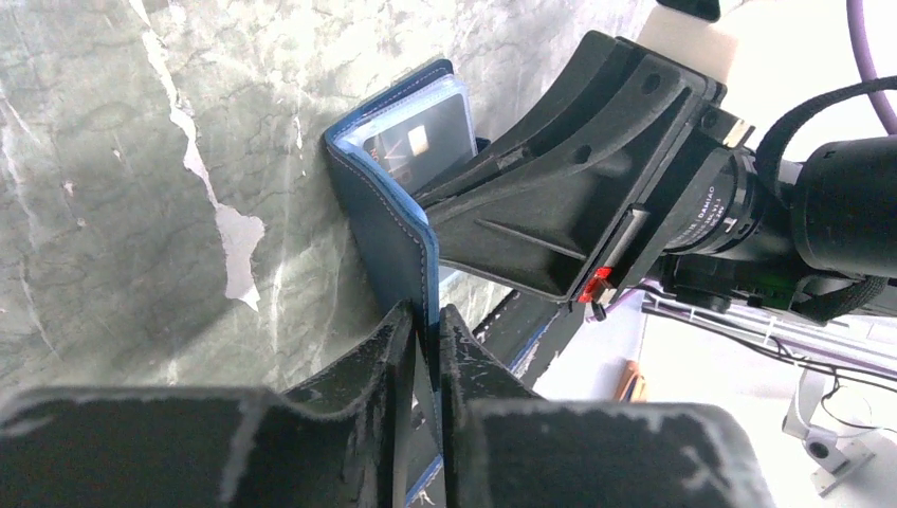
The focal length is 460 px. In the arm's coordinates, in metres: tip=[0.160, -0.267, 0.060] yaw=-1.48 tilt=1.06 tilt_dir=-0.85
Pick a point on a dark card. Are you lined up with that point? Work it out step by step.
Dark card: pixel (421, 147)
Where the gripper would land if lowered straight down: (315, 273)
Offset right in the image ≈ 0.050 m
Offset up in the image ≈ 0.045 m
Image right, in the arm's axes = (cos(yaw), sin(yaw)) = (cos(-1.48), sin(-1.48)) = (0.091, -0.996)
Image up, in the arm's axes = (-sin(yaw), cos(yaw)) = (0.996, 0.091)
Move = offset right × image right + offset up × image up = 0.050 × (0.091, -0.996) + 0.045 × (0.996, 0.091) = (0.049, -0.046) m
Target = tip + move = (0.160, -0.267) + (0.049, -0.046) = (0.209, -0.313) m
Length of the move = √(0.049² + (-0.046)²) = 0.067 m
Lined up (within 0.02 m)? 0.067 ≥ 0.02, so no
